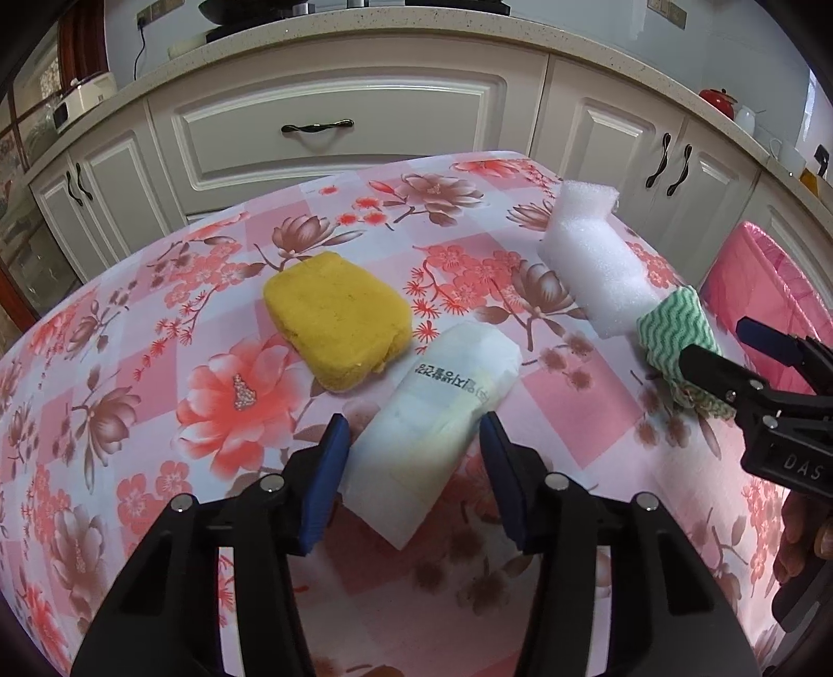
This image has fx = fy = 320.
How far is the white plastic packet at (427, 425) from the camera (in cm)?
12.9
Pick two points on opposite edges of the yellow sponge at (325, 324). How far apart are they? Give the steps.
Real size ≈ 5.1 cm
Edge pixels: (294, 348), (382, 281)
Apparent size = √((382 - 294)² + (348 - 281)²) = 111 px
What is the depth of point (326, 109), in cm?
41.1
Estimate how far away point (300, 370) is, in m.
0.153
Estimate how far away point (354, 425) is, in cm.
13.8
